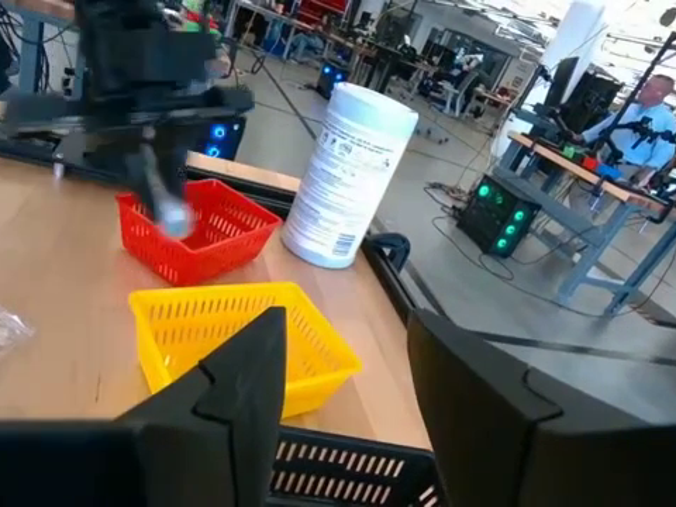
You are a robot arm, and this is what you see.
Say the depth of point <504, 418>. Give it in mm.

67 mm.

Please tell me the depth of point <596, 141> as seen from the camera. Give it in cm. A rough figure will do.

339 cm.

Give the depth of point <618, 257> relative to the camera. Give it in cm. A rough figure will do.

391 cm.

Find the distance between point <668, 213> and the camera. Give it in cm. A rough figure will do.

300 cm.

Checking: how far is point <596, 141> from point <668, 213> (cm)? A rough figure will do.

72 cm.

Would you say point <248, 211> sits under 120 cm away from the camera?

Yes.

